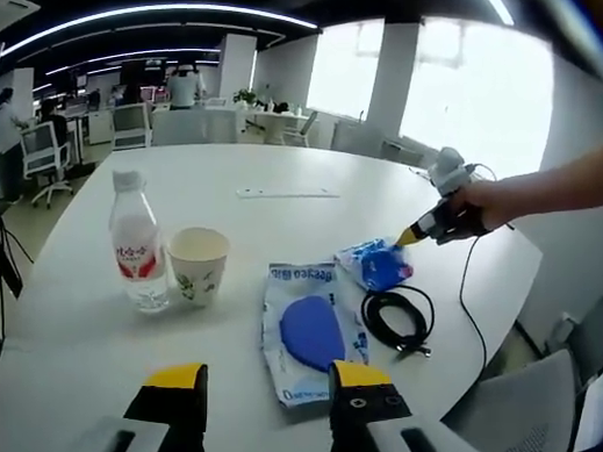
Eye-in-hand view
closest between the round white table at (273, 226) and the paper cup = paper cup
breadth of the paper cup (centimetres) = 6
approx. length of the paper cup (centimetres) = 9
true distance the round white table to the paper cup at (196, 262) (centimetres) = 26
